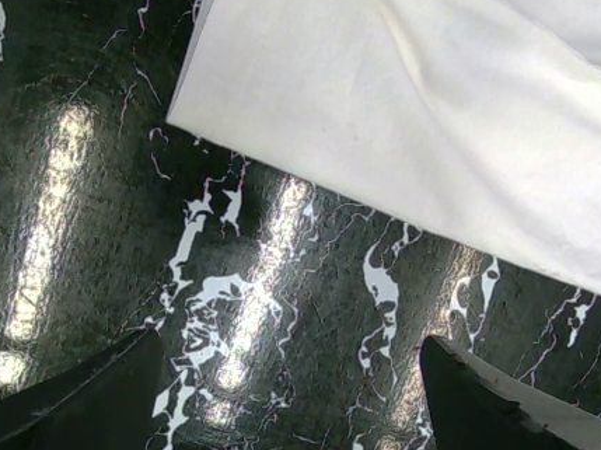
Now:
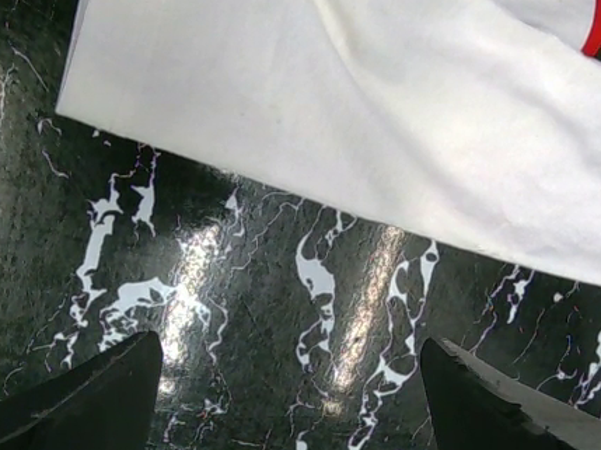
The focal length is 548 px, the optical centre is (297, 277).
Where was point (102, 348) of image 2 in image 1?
[185, 334]
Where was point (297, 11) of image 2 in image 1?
[377, 43]
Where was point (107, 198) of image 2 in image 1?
[200, 199]
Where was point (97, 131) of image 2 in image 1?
[198, 140]
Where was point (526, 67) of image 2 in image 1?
[590, 99]
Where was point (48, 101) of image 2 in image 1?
[160, 113]
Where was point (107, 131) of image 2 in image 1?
[206, 139]
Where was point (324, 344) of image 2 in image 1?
[385, 349]
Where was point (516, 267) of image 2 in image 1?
[577, 290]
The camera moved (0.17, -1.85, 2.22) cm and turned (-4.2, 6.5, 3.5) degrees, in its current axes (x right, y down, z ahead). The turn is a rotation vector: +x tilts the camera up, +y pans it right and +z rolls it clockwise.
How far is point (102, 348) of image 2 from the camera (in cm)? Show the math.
In image 1: (185, 334)
Lens distortion: small
Without the rotation = (185, 334) rotated by (4.2, -6.5, -3.5) degrees = (122, 304)
Parallax in y = 304 - 348 = -44 px
Pixels from centre = 304 - 277 = 27 px
Depth = (focal length · move down - pixels from centre · move ahead) / parallax = (548 · (-1.85) - 27 · 2.22) / (-44) = (-1013.8 - 59.94) / (-44) = -1073.74 / (-44) = 24.4 cm
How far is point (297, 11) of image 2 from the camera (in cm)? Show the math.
In image 1: (377, 43)
Lens distortion: small
Without the rotation = (377, 43) rotated by (4.2, -6.5, -3.5) degrees = (300, -7)
Parallax in y = -7 - 11 = -18 px
Pixels from centre = -7 - 277 = -284 px
Depth = (focal length · move down - pixels from centre · move ahead) / parallax = (548 · (-1.85) - (-284) · 2.22) / (-18) = (-1013.8 - (-630.48)) / (-18) = -383.32 / (-18) = 21.3 cm
